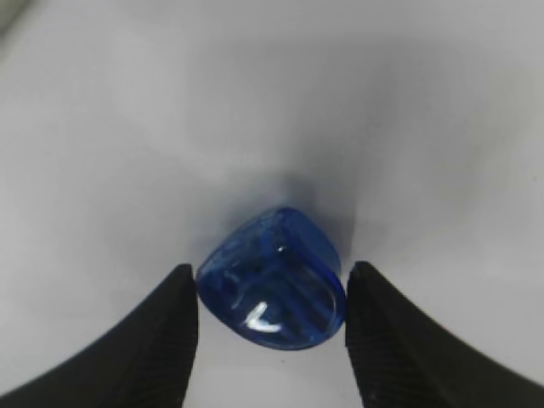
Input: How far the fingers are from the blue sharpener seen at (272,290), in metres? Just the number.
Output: 0.006
